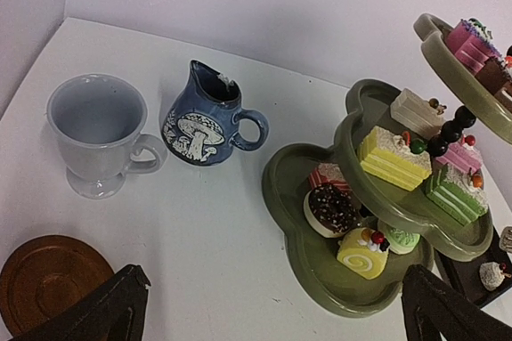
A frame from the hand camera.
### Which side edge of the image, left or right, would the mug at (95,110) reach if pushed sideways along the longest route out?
right

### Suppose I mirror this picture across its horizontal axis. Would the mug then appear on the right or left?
left

